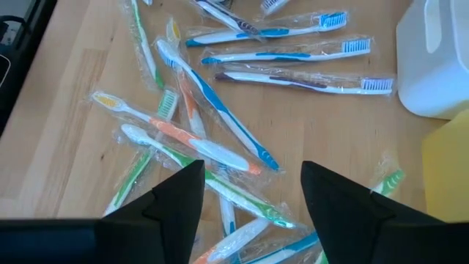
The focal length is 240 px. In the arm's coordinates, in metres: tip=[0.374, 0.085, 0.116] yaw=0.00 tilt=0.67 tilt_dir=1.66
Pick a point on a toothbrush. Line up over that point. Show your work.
Toothbrush: pixel (170, 56)
Where the gripper would land: (254, 188)
Error right in the image ~ -0.087 m
Error up in the image ~ 0.137 m
Image right, in the arm's axes = (cos(yaw), sin(yaw)) = (cos(0.00), sin(0.00)) = (1.000, 0.000)
Image up, in the arm's axes = (-sin(yaw), cos(yaw)) = (0.000, 1.000)
Move = error right * image right + error up * image up = -0.087 * (1.000, 0.000) + 0.137 * (0.000, 1.000) = (-0.087, 0.137) m
Goal = tip + move = (0.374, 0.085) + (-0.087, 0.137) = (0.287, 0.222) m
Length of the move = sqrt((-0.087)**2 + 0.137**2) = 0.162 m
Already lined up (within 0.02 m)? 0.162 >= 0.02, so no
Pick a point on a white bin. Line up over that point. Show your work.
White bin: pixel (432, 31)
Where the gripper would land: (254, 188)
Error right in the image ~ 0.153 m
Error up in the image ~ 0.125 m
Image right, in the arm's axes = (cos(yaw), sin(yaw)) = (cos(0.00), sin(0.00)) = (1.000, 0.000)
Image up, in the arm's axes = (-sin(yaw), cos(yaw)) = (0.000, 1.000)
Move = error right * image right + error up * image up = 0.153 * (1.000, 0.000) + 0.125 * (0.000, 1.000) = (0.153, 0.125) m
Goal = tip + move = (0.374, 0.085) + (0.153, 0.125) = (0.527, 0.210) m
Length of the move = sqrt(0.153**2 + 0.125**2) = 0.198 m
Already lined up (within 0.02 m)? 0.198 >= 0.02, so no
